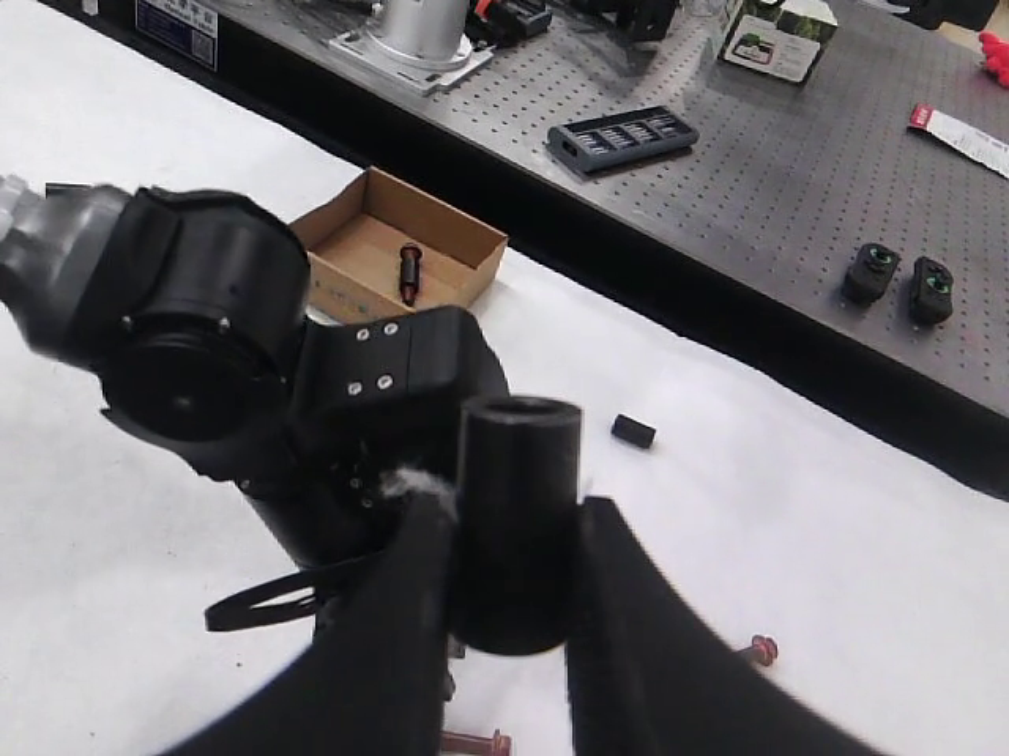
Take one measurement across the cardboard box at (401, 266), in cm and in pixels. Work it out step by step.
Actual size: about 16.1 cm
Opposite edges: (302, 217), (472, 302)
Apparent size = sqrt((472 - 302)^2 + (302 - 217)^2) = 190 px
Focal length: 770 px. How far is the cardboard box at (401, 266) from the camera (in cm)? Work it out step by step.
Depth = focal length * actual size / apparent size = 770 * 16.1 / 190 = 65.2 cm
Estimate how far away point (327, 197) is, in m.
0.75
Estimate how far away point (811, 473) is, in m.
0.67
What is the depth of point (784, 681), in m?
0.53
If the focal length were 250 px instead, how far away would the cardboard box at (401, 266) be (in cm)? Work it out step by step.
Depth = focal length * actual size / apparent size = 250 * 16.1 / 190 = 21.2 cm
